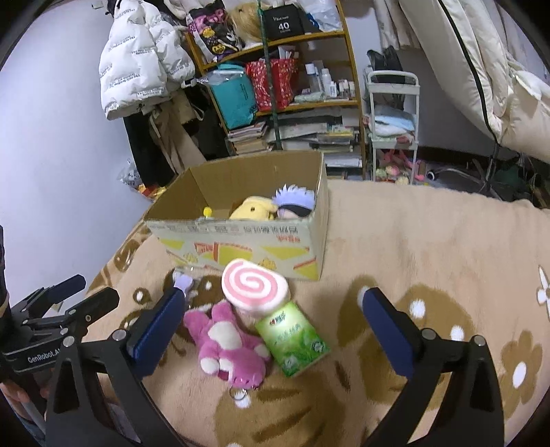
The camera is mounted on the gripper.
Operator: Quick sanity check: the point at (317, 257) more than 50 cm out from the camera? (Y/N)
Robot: N.
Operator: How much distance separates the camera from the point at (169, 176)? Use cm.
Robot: 106.7 cm.
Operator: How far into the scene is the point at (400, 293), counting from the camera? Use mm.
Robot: 220 mm.
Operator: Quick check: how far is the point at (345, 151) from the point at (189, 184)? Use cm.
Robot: 84.5 cm.
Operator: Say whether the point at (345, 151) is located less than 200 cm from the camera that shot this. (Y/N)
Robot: Y.
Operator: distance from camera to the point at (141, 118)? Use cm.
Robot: 80.2 cm.
